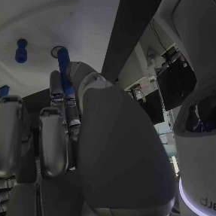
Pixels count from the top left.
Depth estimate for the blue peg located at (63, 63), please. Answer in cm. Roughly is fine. 13 centimetres
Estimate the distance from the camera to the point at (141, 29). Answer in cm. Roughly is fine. 16 centimetres
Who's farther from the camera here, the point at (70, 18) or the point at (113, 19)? the point at (113, 19)
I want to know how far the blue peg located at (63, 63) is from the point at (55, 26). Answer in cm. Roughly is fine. 5 centimetres
